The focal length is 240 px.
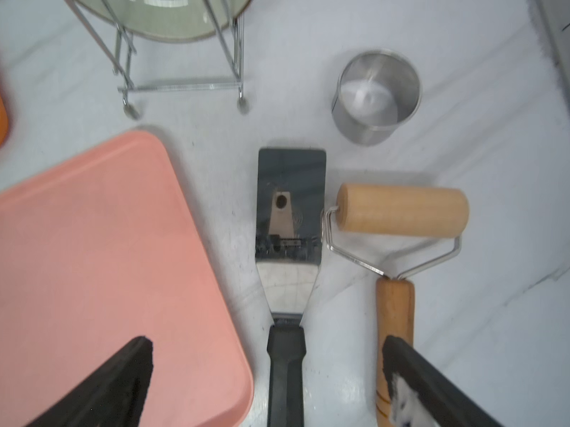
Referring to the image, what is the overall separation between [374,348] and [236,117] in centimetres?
24.3

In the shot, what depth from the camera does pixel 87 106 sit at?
24.5 centimetres

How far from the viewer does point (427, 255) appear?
22.7cm

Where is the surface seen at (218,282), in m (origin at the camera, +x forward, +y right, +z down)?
(0.221, -0.063, 0.060)

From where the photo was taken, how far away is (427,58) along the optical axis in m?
0.258

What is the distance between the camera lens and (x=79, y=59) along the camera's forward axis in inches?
9.92

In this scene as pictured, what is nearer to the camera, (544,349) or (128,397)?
(128,397)

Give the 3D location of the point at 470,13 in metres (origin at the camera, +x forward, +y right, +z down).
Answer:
(0.265, 0.194, -0.196)

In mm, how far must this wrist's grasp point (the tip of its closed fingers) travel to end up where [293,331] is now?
119

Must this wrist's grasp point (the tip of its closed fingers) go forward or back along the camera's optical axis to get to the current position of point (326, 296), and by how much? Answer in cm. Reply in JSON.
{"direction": "forward", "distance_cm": 12.6}

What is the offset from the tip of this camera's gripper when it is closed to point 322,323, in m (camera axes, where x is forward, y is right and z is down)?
(0.123, 0.039, 0.041)

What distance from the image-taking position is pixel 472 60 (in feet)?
0.845

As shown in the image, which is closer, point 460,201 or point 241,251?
point 460,201

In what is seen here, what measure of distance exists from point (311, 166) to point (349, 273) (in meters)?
0.099

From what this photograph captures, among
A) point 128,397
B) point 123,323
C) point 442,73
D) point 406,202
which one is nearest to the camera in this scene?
point 128,397

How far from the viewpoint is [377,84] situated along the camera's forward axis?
0.826 ft

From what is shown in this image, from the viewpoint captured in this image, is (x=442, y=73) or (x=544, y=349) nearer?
(x=544, y=349)

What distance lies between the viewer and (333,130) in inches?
9.67

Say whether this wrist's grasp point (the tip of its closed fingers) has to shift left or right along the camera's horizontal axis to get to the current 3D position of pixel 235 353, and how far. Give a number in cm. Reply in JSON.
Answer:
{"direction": "left", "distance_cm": 3.9}

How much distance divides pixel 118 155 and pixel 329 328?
10.26 inches

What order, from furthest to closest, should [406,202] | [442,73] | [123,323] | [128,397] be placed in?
[442,73] → [123,323] → [406,202] → [128,397]

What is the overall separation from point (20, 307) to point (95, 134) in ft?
0.566

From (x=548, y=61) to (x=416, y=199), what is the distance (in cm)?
22.0

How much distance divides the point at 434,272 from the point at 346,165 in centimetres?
12.1

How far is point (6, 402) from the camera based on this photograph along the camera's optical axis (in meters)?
0.199

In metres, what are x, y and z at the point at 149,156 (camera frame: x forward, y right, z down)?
(0.236, -0.139, -0.054)

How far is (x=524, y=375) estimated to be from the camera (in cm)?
21.6
